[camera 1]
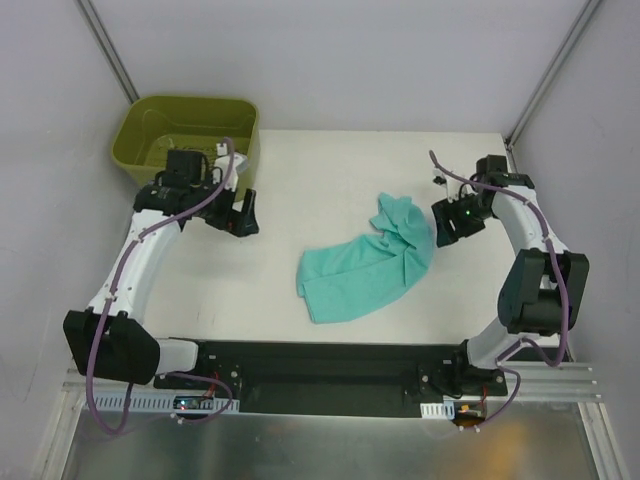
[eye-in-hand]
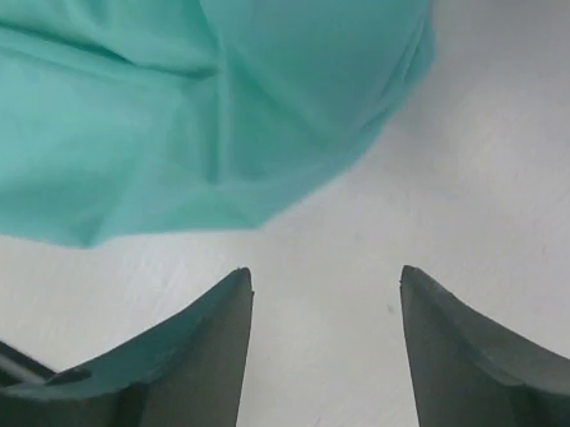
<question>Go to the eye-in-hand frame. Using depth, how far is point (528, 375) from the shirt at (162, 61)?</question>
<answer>around 8.4 inches</answer>
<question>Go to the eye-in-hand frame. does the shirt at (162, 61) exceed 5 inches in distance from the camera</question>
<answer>yes</answer>
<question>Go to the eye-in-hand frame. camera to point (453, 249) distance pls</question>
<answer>around 9.7 inches</answer>
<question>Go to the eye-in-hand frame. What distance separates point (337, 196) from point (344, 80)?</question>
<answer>around 2.3 inches</answer>
